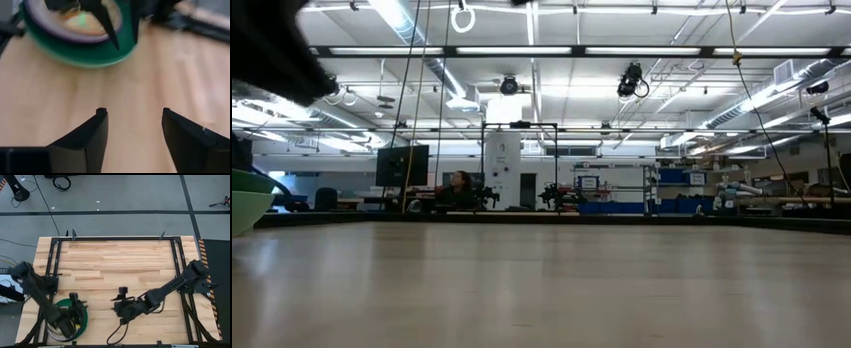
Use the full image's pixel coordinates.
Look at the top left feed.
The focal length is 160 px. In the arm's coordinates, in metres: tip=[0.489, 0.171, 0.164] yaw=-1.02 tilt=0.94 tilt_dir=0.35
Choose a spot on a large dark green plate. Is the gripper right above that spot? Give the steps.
Large dark green plate: pixel (81, 53)
Going straight down, the gripper lands at: (100, 154)
Offset right in the image ~ -0.057 m
Offset up in the image ~ 0.173 m
Image right, in the arm's axes = (cos(yaw), sin(yaw)) = (cos(-1.02), sin(-1.02)) = (0.523, -0.852)
Image up, in the arm's axes = (-sin(yaw), cos(yaw)) = (0.852, 0.523)
Move = offset right * image right + offset up * image up = -0.057 * (0.523, -0.852) + 0.173 * (0.852, 0.523) = (0.118, 0.139) m
New position = tip + move = (0.489, 0.171) + (0.118, 0.139) = (0.607, 0.310) m
Length of the move = sqrt(0.118**2 + 0.139**2) = 0.182 m
Lined up (within 0.02 m)? 0.182 >= 0.02, so no
